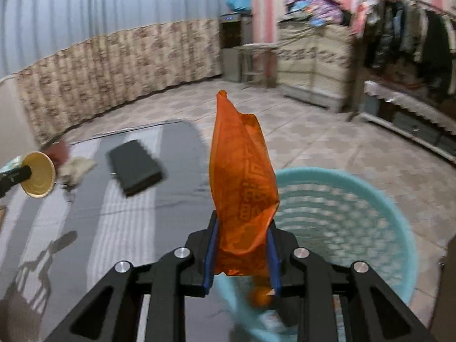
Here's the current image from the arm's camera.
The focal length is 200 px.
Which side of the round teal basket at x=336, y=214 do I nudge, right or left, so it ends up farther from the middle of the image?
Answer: left
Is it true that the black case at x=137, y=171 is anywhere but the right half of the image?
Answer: yes
